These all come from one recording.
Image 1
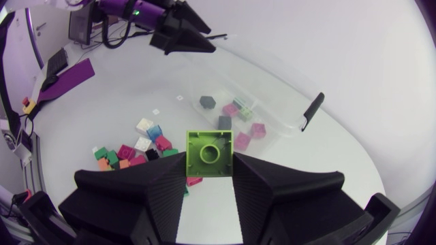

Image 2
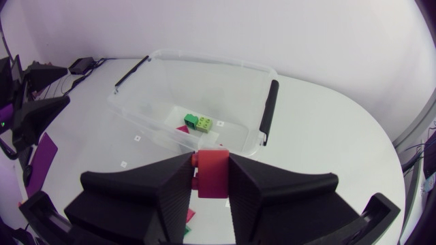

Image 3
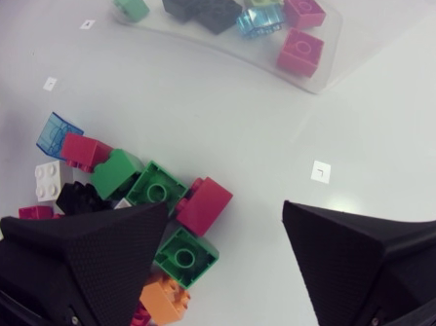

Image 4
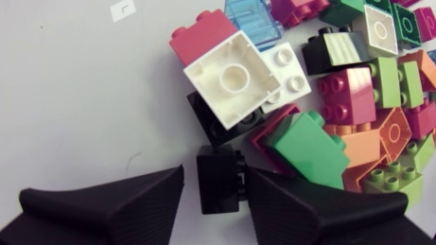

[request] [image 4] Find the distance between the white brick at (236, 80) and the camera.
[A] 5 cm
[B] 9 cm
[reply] B
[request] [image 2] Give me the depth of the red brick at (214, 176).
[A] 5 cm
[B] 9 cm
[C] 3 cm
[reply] B
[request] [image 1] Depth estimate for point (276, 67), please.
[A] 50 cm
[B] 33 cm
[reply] B
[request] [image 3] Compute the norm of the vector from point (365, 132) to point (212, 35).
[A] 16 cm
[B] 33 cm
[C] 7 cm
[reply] A
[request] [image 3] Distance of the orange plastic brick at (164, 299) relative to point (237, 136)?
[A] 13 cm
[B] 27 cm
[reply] A
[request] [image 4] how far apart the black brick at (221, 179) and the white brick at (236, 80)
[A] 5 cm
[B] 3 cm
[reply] A
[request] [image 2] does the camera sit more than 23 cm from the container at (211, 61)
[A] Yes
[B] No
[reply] A
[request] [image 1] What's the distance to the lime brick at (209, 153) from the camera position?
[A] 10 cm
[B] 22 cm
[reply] A
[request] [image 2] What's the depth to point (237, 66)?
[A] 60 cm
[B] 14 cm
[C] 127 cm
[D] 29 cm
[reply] D
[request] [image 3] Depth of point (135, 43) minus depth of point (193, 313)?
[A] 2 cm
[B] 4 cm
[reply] B
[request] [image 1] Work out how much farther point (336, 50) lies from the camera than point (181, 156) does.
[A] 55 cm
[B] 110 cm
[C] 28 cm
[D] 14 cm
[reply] C
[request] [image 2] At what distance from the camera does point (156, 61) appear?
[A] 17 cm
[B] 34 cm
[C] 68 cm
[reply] B
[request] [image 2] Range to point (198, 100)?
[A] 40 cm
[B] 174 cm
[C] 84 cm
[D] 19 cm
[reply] A
